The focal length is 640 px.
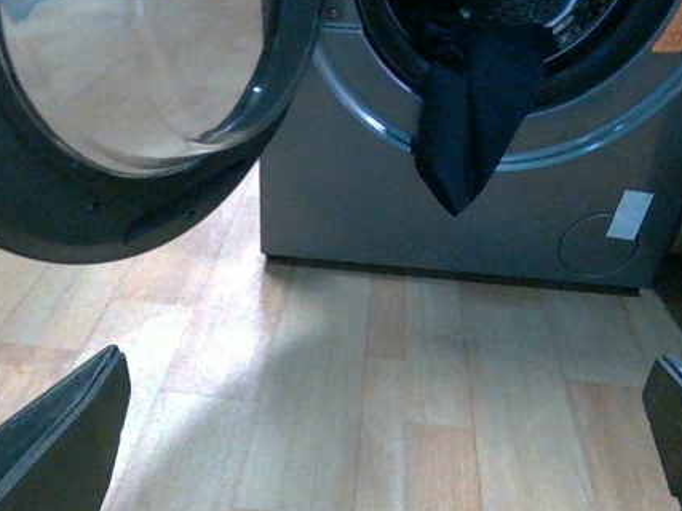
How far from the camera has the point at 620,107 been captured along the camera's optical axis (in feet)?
2.770

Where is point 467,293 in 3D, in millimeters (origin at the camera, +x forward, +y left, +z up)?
(1010, -198, -59)

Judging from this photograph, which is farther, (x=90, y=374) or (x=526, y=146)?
(x=526, y=146)

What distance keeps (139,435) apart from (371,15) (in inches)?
23.16

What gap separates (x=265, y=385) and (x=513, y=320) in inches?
15.31

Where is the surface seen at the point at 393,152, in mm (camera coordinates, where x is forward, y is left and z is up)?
(923, -76, 149)

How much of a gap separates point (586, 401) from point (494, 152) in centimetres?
34.4

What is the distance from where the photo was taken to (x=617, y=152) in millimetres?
888

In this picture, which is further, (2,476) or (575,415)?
(575,415)

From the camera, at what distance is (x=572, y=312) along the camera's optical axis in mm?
992

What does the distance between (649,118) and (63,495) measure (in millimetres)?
914

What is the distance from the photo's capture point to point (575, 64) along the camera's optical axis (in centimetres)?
85.5

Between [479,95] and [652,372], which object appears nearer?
[652,372]

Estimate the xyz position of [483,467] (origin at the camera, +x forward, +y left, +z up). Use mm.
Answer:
(735, -163, -243)

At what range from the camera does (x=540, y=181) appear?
3.050 ft

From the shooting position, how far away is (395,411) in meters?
0.795

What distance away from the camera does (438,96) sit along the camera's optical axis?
0.835 metres

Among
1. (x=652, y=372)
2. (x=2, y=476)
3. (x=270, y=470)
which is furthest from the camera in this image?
(x=270, y=470)

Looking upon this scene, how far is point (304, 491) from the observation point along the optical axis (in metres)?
0.689

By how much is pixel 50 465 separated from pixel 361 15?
799 millimetres

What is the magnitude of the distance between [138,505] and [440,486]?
32.6cm

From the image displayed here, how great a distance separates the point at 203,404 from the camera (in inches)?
30.65

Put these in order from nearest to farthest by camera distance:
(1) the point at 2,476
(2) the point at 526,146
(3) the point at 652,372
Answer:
(1) the point at 2,476, (3) the point at 652,372, (2) the point at 526,146
